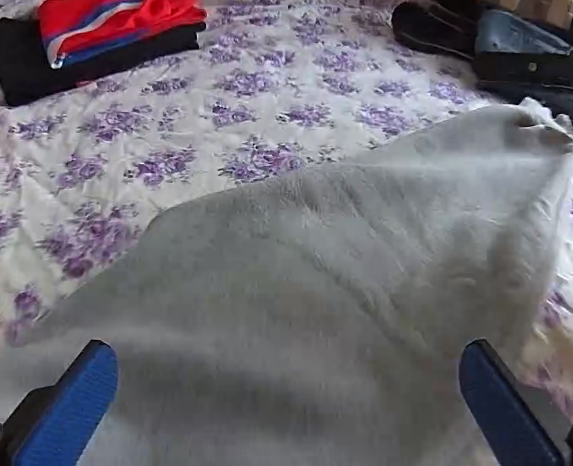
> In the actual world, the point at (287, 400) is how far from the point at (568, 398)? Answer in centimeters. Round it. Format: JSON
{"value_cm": 18}
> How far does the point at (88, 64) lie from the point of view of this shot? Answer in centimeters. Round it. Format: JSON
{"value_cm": 46}
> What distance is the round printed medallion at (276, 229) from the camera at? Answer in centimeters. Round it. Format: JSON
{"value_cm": null}
